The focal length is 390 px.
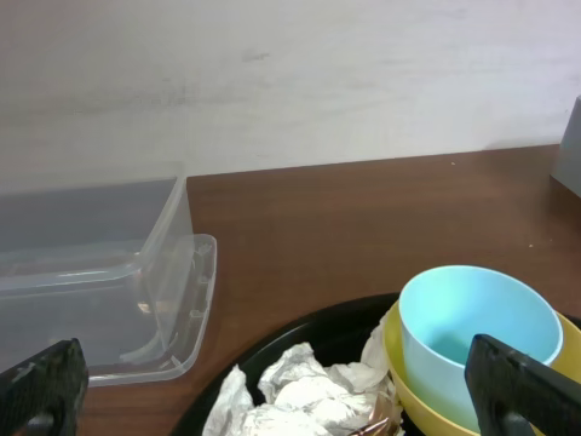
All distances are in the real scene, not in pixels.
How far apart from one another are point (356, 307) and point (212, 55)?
0.409 meters

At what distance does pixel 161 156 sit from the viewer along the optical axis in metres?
0.620

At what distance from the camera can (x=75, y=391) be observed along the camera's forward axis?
0.089 metres

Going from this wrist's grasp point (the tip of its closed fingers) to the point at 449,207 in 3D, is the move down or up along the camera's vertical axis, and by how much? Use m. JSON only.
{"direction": "up", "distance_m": 0.046}

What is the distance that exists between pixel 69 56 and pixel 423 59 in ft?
1.637

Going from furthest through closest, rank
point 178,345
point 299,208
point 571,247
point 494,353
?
point 299,208 > point 571,247 > point 178,345 > point 494,353

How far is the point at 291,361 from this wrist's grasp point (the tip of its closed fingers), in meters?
0.208

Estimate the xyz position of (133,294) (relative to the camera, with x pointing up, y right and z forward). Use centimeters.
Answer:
(-5.2, -10.7, 26.3)

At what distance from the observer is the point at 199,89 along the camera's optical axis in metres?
0.570

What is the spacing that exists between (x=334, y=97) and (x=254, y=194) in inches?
7.32

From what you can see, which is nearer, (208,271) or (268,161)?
(208,271)

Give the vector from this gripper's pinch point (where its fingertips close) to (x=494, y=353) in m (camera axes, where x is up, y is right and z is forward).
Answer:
(0.005, 0.047, -0.010)

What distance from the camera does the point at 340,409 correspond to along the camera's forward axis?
25.3 cm

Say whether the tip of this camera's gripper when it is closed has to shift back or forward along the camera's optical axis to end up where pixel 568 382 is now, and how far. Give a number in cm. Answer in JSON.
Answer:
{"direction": "back", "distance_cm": 2.5}

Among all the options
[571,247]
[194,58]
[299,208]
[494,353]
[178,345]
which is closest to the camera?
[494,353]

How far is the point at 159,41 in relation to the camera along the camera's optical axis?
0.538m

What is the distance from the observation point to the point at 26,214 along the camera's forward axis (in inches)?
16.35

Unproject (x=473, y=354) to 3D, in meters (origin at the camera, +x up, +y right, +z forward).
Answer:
(-0.032, 0.043, 0.094)

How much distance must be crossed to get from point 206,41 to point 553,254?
491 mm

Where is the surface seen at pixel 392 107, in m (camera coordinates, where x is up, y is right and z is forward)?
(0.164, 0.151, 0.587)

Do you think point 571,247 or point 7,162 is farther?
point 7,162

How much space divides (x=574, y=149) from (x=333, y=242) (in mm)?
329

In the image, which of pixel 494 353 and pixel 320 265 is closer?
pixel 494 353

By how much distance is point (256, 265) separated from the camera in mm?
411

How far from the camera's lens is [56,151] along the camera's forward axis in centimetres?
61.3

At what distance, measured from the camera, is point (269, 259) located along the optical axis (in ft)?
1.377

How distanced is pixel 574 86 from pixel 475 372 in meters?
0.650
